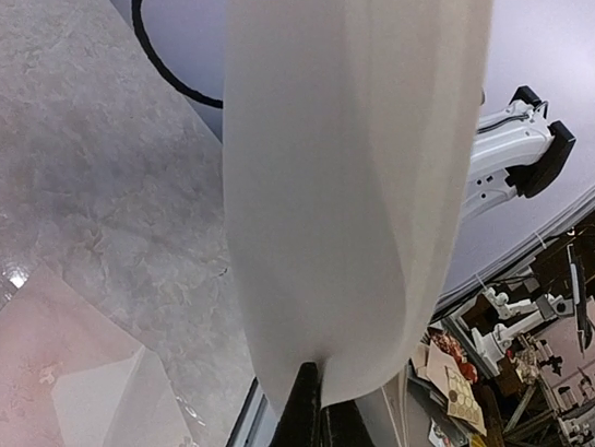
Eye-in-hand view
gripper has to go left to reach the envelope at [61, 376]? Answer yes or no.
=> yes
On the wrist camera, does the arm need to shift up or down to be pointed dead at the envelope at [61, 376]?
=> down
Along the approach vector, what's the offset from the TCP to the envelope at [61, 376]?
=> 0.07 m
